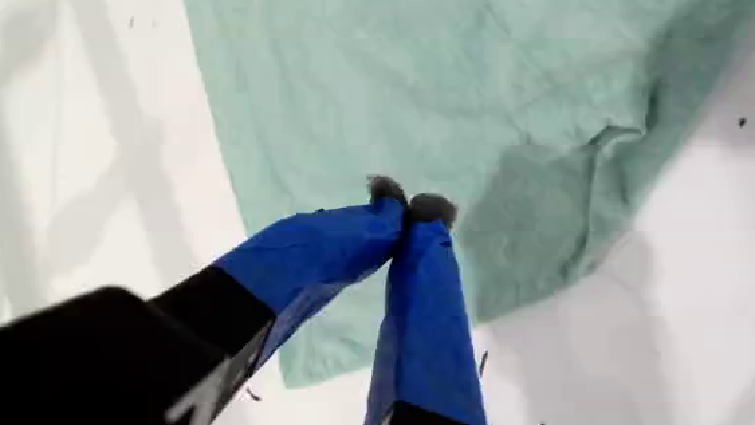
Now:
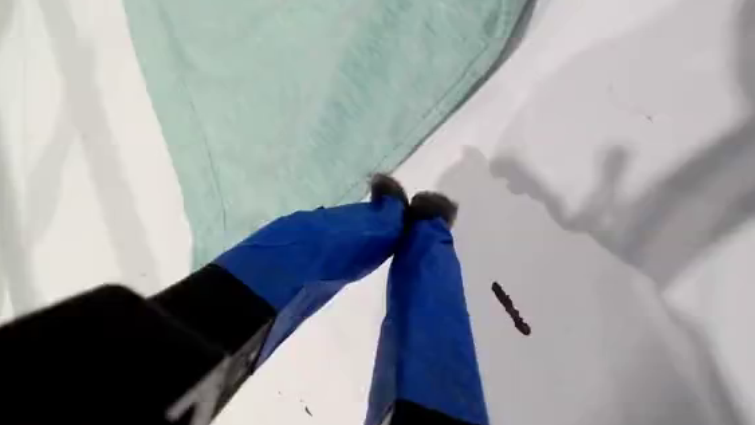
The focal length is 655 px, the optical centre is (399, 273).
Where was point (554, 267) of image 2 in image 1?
[611, 402]
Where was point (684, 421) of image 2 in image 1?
out of view
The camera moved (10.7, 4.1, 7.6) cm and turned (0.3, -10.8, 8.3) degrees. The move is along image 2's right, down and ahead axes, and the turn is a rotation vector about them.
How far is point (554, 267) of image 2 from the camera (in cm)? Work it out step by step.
In image 1: (611, 402)
Lens distortion: small
Corrected for the turn = (611, 402) rotated by (-0.3, 10.8, -8.3) degrees = (777, 373)
Shift in x = 777 - 554 = 223 px
Pixels from centre = 777 - 399 = 378 px
Depth = (focal length · move right - pixels from centre · move ahead) / shift = (655 · 10.7 - 378 · 7.6) / 223 = (7008.5 - 2872.8) / 223 = 4135.7 / 223 = 18.5 cm
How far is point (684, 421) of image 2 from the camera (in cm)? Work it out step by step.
In image 1: out of view, so can't triangulate
Estimated depth ≈ 16.8 cm
